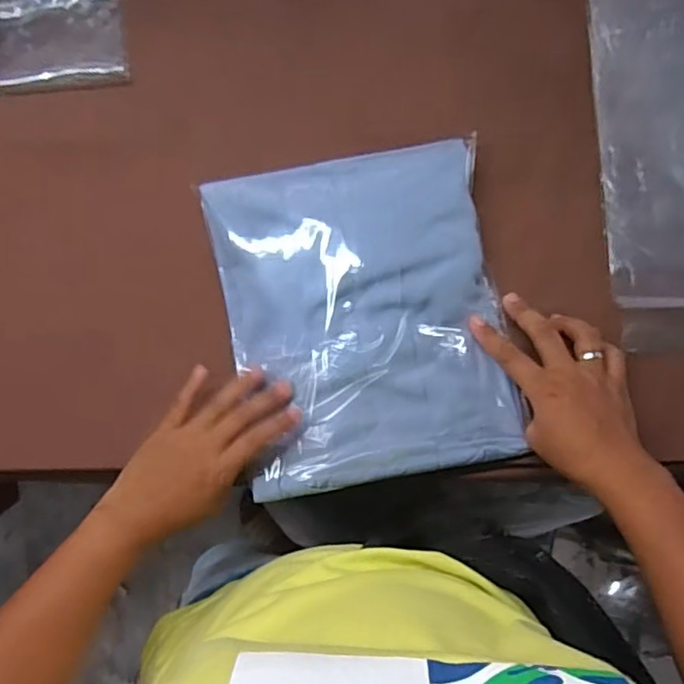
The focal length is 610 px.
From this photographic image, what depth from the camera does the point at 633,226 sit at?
53.1 cm

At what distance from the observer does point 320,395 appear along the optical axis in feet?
1.553

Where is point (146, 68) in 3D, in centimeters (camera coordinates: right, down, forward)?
(-16.6, -22.5, 55.1)

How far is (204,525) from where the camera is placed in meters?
1.267

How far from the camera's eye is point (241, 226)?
490 mm

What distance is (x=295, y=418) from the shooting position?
45.6 centimetres

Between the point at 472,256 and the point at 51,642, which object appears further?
the point at 472,256

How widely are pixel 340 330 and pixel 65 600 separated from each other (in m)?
0.272

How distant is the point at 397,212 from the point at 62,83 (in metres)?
0.299

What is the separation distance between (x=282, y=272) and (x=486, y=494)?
0.338 meters

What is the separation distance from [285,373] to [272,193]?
0.139 m

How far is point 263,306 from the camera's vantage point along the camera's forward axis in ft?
1.617

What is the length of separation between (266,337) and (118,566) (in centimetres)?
20.5

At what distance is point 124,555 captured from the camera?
0.399 metres

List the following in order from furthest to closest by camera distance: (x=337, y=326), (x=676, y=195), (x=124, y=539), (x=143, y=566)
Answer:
(x=143, y=566) > (x=676, y=195) > (x=337, y=326) > (x=124, y=539)

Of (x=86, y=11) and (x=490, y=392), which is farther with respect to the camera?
(x=86, y=11)

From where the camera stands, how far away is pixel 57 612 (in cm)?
36.3

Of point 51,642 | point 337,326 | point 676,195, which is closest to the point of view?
point 51,642

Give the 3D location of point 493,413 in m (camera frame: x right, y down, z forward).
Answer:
(0.118, 0.060, 0.485)

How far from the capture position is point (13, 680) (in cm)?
33.4

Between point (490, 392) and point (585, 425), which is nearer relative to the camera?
point (585, 425)

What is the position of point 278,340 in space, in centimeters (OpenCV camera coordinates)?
(-5.1, 0.2, 48.5)

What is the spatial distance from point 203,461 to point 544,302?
297 millimetres
